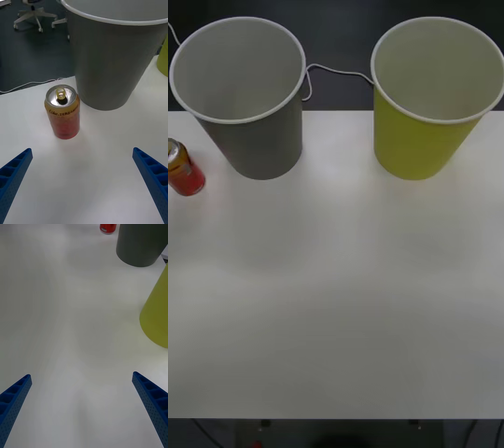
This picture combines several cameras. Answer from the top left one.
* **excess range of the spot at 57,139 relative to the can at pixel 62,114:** 3.6 in
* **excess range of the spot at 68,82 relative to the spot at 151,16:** 5.1 in
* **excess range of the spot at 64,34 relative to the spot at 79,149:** 66.0 in
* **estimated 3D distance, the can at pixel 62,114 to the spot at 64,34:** 83.2 in
